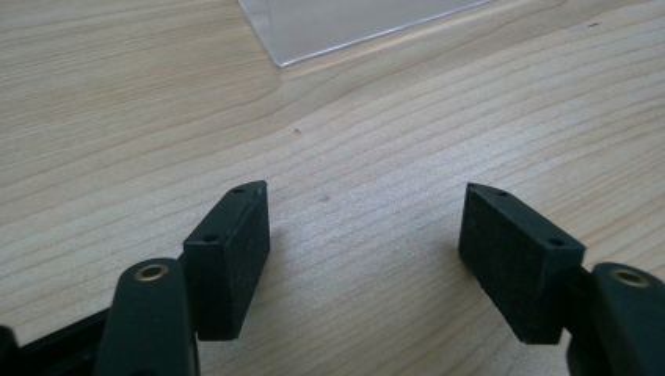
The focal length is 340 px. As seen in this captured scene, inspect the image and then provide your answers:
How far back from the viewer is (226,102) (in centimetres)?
17.7

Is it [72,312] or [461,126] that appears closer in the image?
[72,312]

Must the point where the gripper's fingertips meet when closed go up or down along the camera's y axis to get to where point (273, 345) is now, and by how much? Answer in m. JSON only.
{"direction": "down", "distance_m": 0.048}

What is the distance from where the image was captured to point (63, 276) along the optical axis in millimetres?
129

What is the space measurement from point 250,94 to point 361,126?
6.2cm

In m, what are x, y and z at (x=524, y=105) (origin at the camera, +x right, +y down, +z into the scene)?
(0.106, -0.046, 0.187)

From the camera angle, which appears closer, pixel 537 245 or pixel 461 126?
pixel 537 245

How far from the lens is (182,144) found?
0.532 feet

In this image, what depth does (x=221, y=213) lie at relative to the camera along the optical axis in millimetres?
83

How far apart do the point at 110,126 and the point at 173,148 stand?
0.113 feet

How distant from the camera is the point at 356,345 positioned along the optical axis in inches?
4.90

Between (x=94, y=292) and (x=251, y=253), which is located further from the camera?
(x=94, y=292)

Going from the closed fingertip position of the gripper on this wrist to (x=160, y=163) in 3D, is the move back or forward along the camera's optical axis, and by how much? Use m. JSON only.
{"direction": "forward", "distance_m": 0.042}

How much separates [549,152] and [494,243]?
4.29 inches

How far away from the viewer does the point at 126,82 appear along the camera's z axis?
179mm

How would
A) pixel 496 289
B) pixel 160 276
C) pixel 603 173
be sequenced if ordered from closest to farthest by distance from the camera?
pixel 160 276 → pixel 496 289 → pixel 603 173

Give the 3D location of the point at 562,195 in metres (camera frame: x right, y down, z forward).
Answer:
(0.110, 0.003, 0.162)

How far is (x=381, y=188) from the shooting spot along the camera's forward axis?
158 millimetres

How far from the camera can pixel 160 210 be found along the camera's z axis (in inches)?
5.70

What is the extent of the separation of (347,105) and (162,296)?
0.463 ft

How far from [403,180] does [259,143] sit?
0.235ft

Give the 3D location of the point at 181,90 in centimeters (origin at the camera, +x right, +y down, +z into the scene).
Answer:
(-8.0, -5.2, 17.9)

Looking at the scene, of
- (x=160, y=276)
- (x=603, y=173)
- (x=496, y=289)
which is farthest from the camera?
(x=603, y=173)

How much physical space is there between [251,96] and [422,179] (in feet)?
0.32

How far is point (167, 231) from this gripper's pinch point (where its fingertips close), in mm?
83

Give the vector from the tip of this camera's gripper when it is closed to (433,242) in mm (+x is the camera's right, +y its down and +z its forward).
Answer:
(33, 15, 31)

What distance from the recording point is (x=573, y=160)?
6.76 inches
